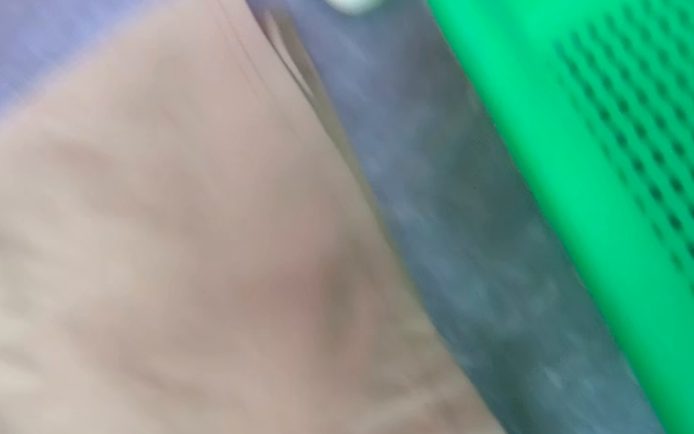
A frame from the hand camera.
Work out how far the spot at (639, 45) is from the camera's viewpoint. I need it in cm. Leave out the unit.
23.5
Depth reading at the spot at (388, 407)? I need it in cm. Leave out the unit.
20.5
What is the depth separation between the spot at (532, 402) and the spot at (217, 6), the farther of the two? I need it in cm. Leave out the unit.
8.4
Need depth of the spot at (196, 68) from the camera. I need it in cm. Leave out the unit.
27.3
